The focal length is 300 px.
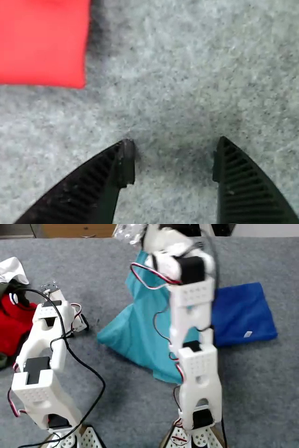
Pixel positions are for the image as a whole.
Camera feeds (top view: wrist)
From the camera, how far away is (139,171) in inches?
5.87

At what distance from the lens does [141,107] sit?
0.451 ft

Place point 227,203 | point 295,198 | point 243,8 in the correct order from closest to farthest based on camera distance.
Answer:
point 227,203
point 243,8
point 295,198

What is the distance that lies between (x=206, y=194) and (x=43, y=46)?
0.339 feet

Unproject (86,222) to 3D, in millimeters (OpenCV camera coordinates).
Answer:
(-18, 31, 87)

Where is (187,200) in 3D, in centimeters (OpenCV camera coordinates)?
(1.9, 4.4, 15.5)

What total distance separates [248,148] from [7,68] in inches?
4.27

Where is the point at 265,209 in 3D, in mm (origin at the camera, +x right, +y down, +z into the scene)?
(33, 28, 89)

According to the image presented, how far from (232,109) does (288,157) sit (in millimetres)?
36

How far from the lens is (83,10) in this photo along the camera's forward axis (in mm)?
108

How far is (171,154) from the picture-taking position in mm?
146

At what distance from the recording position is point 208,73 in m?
0.13

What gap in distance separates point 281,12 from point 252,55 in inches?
0.80

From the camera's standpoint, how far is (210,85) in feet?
0.44

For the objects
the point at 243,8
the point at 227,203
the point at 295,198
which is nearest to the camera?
the point at 227,203

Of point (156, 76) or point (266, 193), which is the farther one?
point (156, 76)

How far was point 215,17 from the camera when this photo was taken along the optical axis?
0.12 metres

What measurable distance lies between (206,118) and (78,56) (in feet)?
0.21

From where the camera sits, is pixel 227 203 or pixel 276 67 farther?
pixel 276 67

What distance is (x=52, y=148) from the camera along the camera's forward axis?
0.14m

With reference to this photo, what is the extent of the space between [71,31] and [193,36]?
0.165 feet

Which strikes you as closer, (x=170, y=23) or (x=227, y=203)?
(x=227, y=203)

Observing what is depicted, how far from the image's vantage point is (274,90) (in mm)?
134
